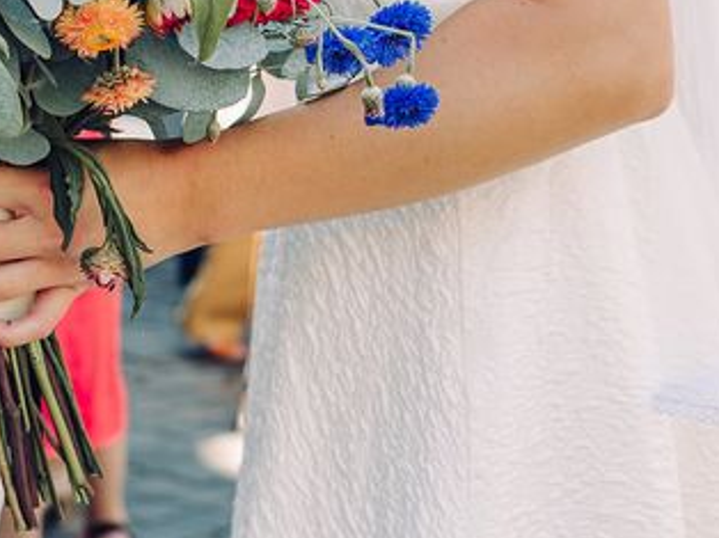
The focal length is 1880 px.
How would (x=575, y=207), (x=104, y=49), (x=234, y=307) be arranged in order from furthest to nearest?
(x=234, y=307) > (x=575, y=207) > (x=104, y=49)

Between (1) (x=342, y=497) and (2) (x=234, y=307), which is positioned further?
(2) (x=234, y=307)

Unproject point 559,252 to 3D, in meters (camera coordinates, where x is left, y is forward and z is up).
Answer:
(-0.17, 1.62, 0.01)

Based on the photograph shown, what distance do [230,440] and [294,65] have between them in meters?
4.91

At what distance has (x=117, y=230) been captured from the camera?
1.46 m

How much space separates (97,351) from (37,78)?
3.06 metres

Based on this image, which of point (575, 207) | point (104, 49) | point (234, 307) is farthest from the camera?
point (234, 307)

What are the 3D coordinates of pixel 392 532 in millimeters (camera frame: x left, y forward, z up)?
(-28, 1624, -225)

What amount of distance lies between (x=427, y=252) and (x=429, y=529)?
0.23 m

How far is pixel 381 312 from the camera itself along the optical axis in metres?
1.65

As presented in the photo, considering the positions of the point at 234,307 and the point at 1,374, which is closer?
the point at 1,374

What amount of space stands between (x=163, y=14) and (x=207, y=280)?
19.6 feet

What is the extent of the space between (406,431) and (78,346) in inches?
115

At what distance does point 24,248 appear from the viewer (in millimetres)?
1497

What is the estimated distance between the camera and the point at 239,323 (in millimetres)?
7358

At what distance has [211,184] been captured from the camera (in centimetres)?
148

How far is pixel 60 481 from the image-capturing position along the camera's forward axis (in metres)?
4.80

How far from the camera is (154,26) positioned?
141cm

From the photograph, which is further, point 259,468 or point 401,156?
point 259,468

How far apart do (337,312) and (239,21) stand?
348 mm

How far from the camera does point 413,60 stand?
55.4 inches

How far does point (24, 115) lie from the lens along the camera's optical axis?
1.41 meters

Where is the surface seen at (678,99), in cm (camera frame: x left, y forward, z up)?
(-30, 174, 16)
